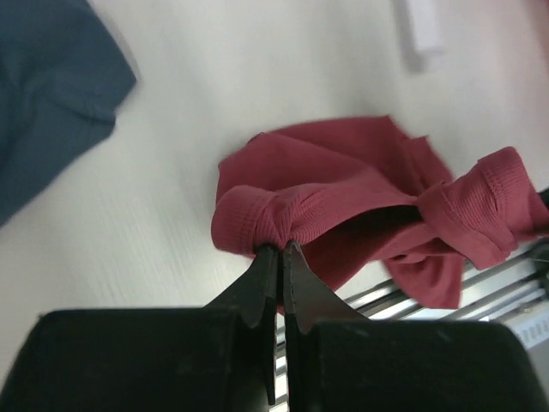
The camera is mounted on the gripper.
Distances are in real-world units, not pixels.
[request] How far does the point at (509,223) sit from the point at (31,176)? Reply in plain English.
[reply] Straight-line distance, the point at (31,176) to the point at (509,223): 34.8 centimeters.
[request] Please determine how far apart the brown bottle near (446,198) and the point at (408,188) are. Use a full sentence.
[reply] There isn't a brown bottle in this view.
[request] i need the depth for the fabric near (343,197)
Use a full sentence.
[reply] The depth of the fabric near (343,197) is 17.3 centimeters.
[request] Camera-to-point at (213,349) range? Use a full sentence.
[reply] The point at (213,349) appears at a camera distance of 3.2 centimeters.
